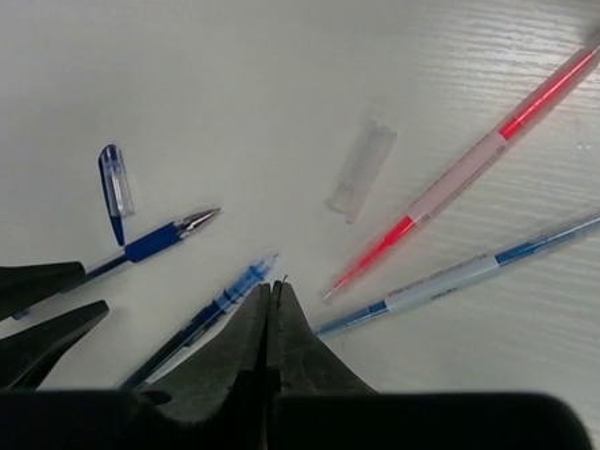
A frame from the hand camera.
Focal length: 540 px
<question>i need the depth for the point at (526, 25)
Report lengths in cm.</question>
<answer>~21.5 centimetres</answer>
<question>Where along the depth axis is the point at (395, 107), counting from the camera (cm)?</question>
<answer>~23.1 centimetres</answer>
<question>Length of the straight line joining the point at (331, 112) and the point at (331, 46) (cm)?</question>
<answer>~2.9 centimetres</answer>
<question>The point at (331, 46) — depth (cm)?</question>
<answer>~23.8 centimetres</answer>
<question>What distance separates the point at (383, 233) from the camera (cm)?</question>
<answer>~23.5 centimetres</answer>
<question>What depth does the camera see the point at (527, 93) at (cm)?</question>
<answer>~21.6 centimetres</answer>
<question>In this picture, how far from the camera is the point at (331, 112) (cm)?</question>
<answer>~23.9 centimetres</answer>
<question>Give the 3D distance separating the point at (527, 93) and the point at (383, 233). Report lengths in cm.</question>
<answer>~8.1 centimetres</answer>
